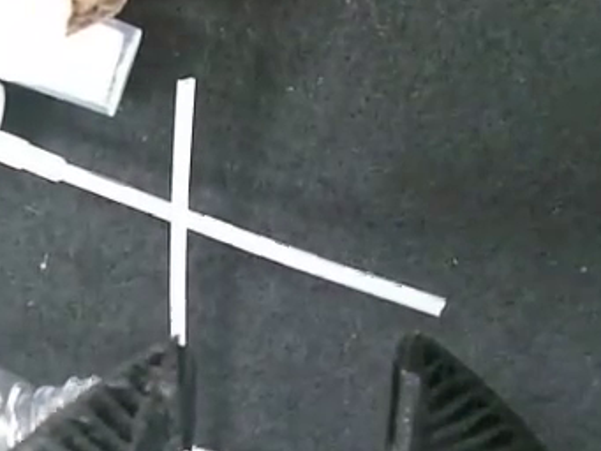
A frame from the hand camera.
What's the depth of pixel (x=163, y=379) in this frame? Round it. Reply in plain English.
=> Somewhere near 5 inches.
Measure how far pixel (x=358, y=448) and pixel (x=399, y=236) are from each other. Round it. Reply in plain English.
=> That's roughly 2 inches.
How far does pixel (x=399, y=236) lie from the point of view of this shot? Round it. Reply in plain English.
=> Looks like 7 inches.
